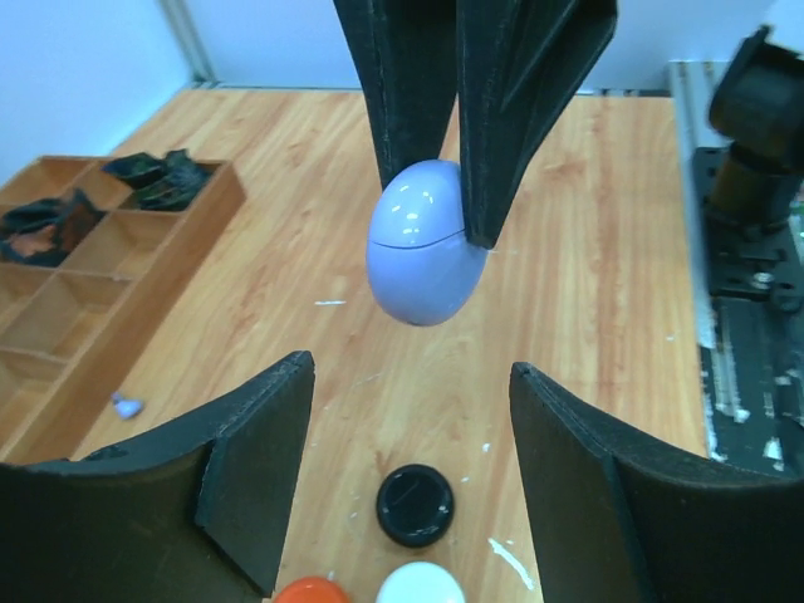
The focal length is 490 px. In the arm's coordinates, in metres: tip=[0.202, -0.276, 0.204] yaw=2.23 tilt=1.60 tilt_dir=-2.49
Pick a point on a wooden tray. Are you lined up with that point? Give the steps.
Wooden tray: at (79, 319)
Going straight down, the gripper lands at: (407, 366)
Error right in the image ≈ -0.341 m
Error up in the image ≈ 0.201 m
Image right, in the arm's axes = (cos(yaw), sin(yaw)) = (cos(2.23), sin(2.23)) = (-0.612, 0.790)
Image up, in the arm's axes = (-sin(yaw), cos(yaw)) = (-0.790, -0.612)
Move = error right · image right + error up · image up = -0.341 · (-0.612, 0.790) + 0.201 · (-0.790, -0.612) = (0.050, -0.392) m
New position = tip + move = (0.202, -0.276) + (0.050, -0.392) = (0.252, -0.668) m
Distance to move = √(0.050² + (-0.392)²) = 0.395 m
Lined up (within 0.02 m)? 0.395 ≥ 0.02, so no
